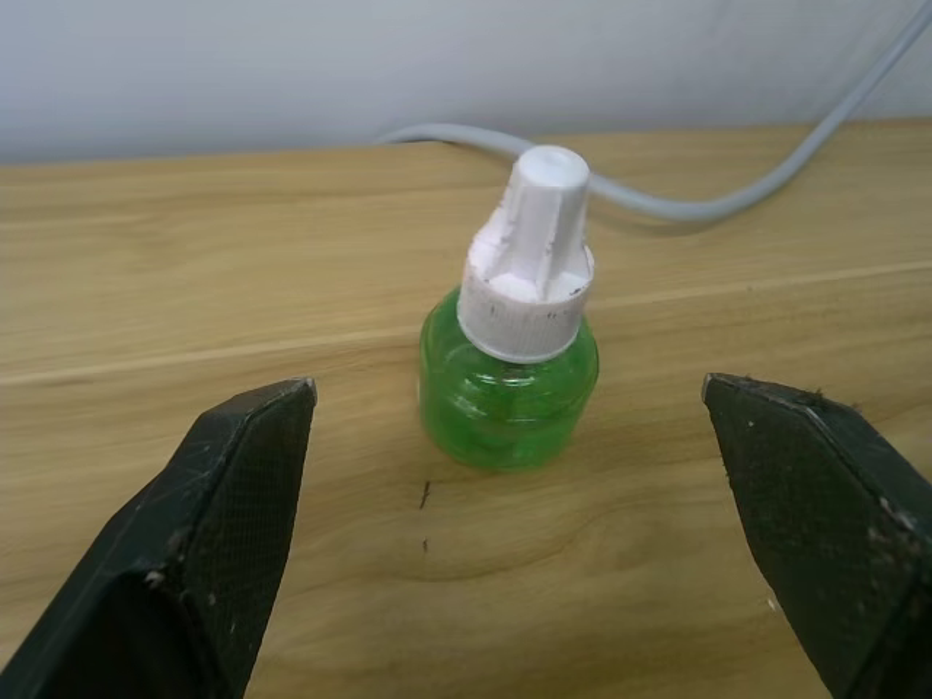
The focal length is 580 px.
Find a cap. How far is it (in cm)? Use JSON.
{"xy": [529, 262], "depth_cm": 9.9}
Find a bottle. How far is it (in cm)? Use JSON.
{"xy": [510, 356], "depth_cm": 11.2}
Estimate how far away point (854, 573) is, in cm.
6.4
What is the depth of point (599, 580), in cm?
12.9
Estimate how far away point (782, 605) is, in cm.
8.0
